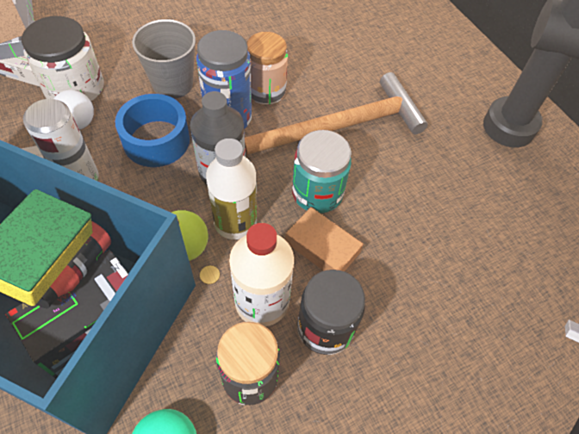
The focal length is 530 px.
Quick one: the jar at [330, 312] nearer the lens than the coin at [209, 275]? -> yes
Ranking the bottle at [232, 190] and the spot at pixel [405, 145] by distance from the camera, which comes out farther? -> the spot at pixel [405, 145]
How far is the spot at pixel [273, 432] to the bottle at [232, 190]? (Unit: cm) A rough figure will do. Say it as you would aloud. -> twenty-seven centimetres
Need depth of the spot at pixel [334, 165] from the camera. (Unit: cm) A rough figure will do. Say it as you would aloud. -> sixty-four centimetres
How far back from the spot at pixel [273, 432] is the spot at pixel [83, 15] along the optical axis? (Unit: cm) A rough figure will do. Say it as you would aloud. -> thirty-four centimetres
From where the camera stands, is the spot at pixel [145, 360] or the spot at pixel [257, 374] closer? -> the spot at pixel [257, 374]
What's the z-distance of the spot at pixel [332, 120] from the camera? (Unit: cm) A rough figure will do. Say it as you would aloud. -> seventy-eight centimetres
